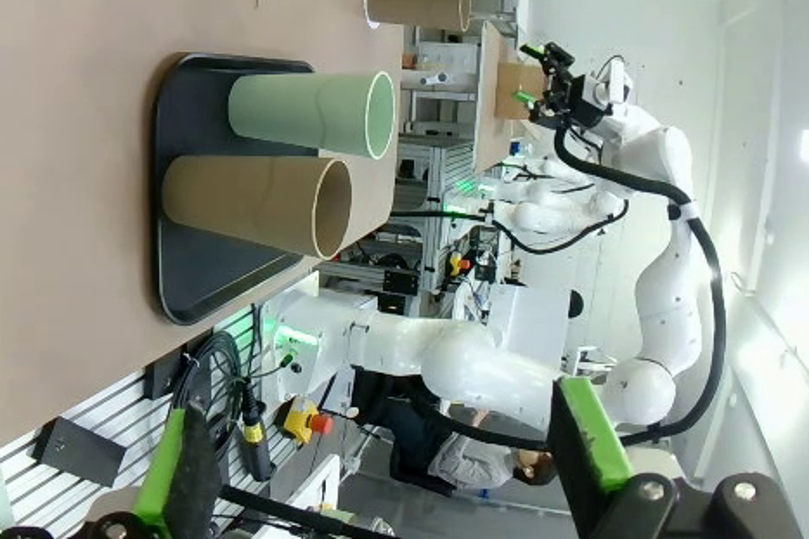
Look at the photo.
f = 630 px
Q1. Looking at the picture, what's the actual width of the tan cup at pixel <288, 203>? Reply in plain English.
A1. I'd estimate 72 millimetres.

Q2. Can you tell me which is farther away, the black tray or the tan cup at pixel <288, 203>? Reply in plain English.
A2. The black tray, by depth.

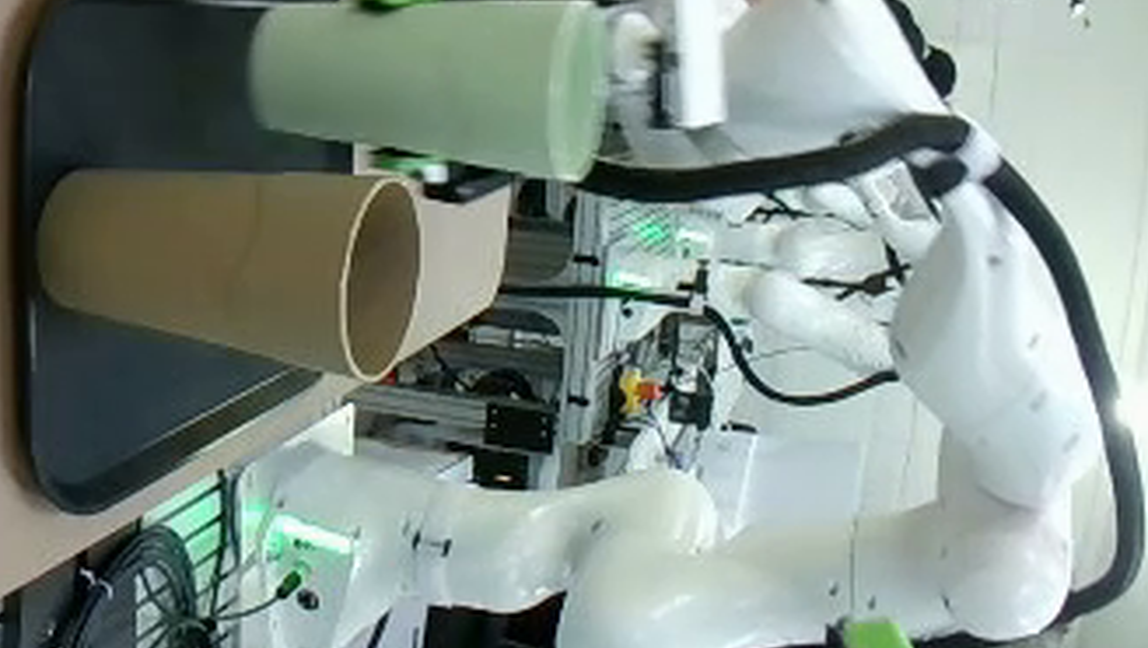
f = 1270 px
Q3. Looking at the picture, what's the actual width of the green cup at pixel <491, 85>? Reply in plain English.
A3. I'd estimate 71 millimetres.

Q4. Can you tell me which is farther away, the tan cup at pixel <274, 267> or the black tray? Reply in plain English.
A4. The black tray, by depth.

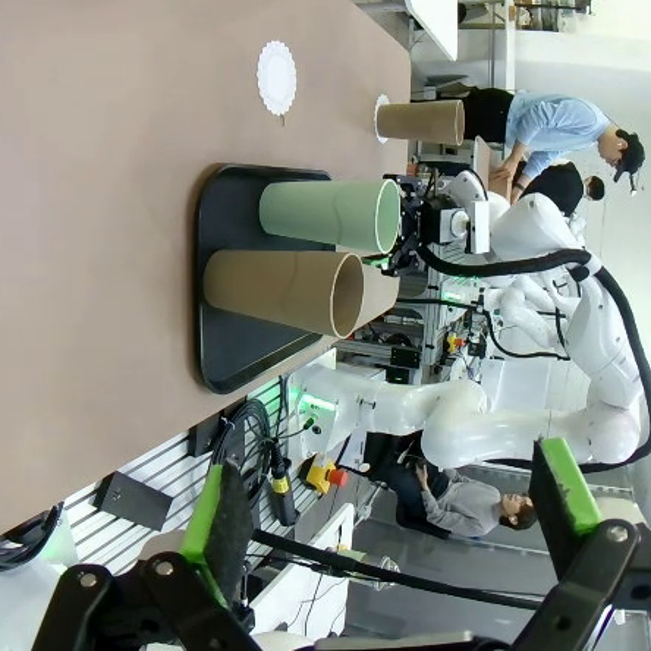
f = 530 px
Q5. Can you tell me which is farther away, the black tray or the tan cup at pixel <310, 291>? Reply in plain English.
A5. The black tray, by depth.

